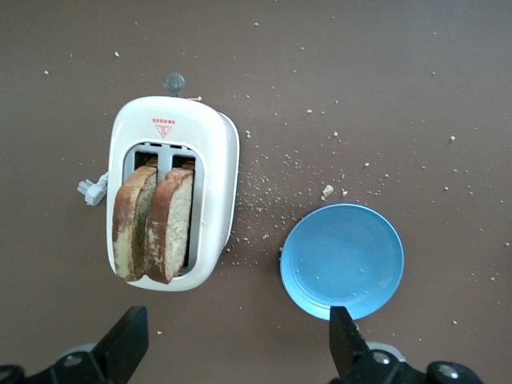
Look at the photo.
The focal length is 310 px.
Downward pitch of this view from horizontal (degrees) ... 82
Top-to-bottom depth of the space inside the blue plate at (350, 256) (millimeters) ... 20
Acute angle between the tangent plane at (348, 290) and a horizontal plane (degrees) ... 1
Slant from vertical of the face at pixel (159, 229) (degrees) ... 82
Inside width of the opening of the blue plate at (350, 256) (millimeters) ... 181
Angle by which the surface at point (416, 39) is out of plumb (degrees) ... 90
